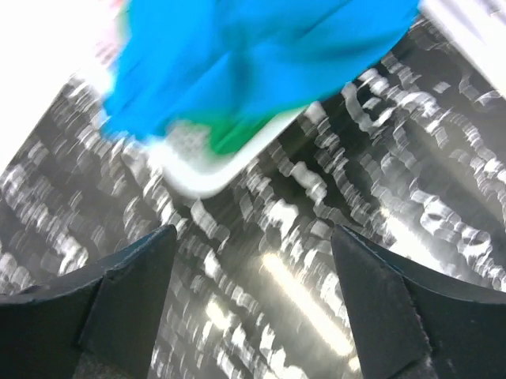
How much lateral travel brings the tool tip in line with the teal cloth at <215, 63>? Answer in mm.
left: 26mm
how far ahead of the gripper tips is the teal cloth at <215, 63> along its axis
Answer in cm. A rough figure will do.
12cm
